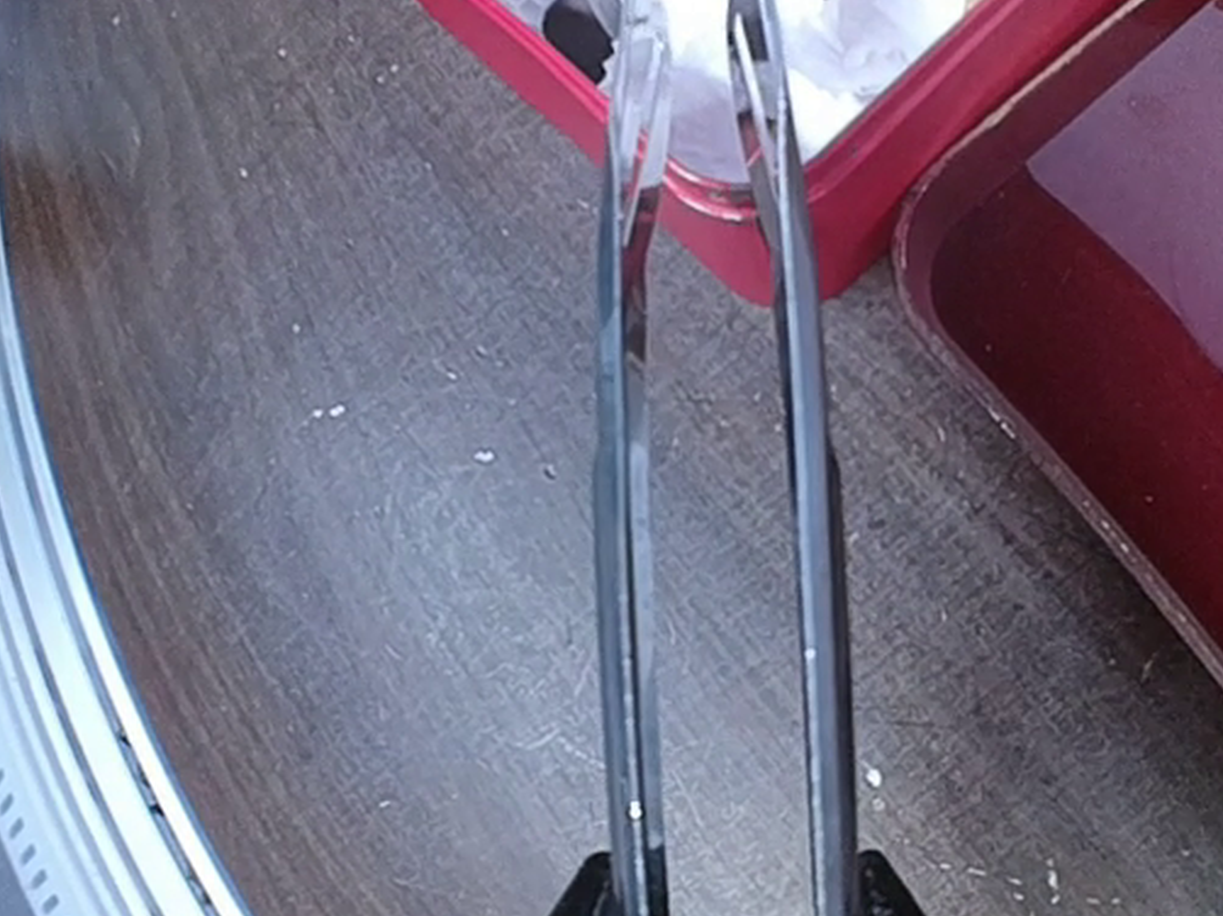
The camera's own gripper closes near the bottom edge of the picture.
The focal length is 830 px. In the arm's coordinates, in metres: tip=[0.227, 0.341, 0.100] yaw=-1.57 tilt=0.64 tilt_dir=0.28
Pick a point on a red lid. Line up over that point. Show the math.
Red lid: at (1202, 261)
Where the gripper would land: (813, 763)
Offset right in the picture ≈ 0.099 m
Offset up in the picture ≈ 0.111 m
Picture right, in the arm's axes = (cos(yaw), sin(yaw)) = (cos(-1.57), sin(-1.57)) = (0.001, -1.000)
Picture up, in the arm's axes = (-sin(yaw), cos(yaw)) = (1.000, 0.001)
Move = offset right × picture right + offset up × picture up = 0.099 × (0.001, -1.000) + 0.111 × (1.000, 0.001) = (0.111, -0.099) m
Target = tip + move = (0.227, 0.341) + (0.111, -0.099) = (0.338, 0.242) m
Distance to move = √(0.111² + (-0.099)²) = 0.149 m
Lined up before moving (within 0.02 m)? 0.149 ≥ 0.02, so no
